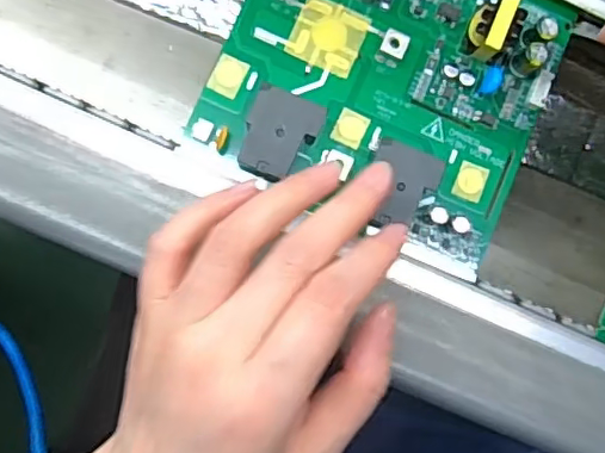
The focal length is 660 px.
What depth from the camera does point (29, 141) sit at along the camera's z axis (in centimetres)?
24.6

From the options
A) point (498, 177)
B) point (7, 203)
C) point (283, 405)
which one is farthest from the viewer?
point (498, 177)

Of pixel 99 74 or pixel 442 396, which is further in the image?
pixel 99 74

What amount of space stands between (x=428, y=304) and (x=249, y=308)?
0.086m

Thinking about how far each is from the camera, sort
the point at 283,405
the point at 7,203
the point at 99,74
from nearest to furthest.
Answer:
1. the point at 283,405
2. the point at 7,203
3. the point at 99,74

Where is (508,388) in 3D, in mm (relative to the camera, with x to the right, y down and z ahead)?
(80, 63, 261)

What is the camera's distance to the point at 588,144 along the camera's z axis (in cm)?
37.0

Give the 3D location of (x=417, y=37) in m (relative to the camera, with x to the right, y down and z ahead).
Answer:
(0.047, -0.078, 0.268)

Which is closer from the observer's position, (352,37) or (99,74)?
(352,37)

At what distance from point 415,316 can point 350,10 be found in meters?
0.126

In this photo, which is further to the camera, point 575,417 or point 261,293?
point 575,417

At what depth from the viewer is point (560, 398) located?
0.262m

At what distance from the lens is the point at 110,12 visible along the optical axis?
364 mm

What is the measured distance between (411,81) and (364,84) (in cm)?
2.0

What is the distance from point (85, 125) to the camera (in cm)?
25.5

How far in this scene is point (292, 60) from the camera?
0.866 ft

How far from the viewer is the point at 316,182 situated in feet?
0.718

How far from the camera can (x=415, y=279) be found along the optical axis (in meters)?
0.260

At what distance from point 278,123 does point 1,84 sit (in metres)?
0.106

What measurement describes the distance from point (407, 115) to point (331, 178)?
64 millimetres

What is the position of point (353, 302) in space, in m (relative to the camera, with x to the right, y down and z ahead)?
(0.016, 0.023, 0.202)

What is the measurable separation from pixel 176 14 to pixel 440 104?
16.4cm

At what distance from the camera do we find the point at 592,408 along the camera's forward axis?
262mm
